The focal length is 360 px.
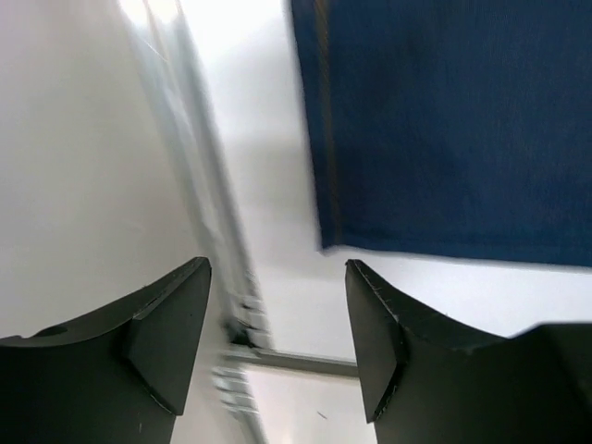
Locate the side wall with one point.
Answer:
(74,185)

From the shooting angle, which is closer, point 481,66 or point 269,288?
point 481,66

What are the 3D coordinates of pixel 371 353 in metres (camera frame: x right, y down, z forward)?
(0.023, 0.036, 0.102)

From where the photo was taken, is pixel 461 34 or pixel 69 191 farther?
pixel 69 191

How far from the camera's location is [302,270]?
0.265 metres

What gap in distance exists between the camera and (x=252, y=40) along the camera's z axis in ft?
0.589

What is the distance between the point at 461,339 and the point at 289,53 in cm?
15.8

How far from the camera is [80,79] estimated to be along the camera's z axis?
19.6 cm

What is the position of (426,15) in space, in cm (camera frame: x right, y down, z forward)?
(5.9, -9.0, 15.4)

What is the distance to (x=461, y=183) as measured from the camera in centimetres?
19.3

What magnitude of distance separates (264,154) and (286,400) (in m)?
0.270

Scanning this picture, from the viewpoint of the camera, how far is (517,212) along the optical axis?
0.640 ft

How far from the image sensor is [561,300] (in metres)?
0.224

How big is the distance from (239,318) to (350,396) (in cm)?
12.8

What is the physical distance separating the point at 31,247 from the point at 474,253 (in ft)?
0.796

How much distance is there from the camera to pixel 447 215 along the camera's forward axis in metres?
0.206

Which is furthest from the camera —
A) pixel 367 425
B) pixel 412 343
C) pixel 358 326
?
pixel 367 425

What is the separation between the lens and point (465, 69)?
0.163 meters
